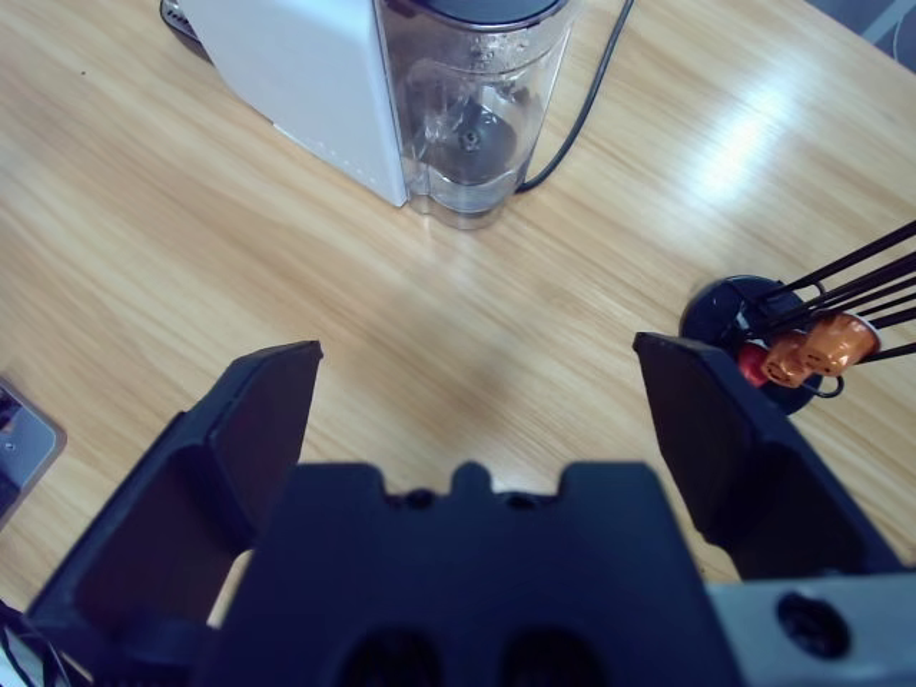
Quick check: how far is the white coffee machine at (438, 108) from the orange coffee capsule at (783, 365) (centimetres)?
24.5 cm

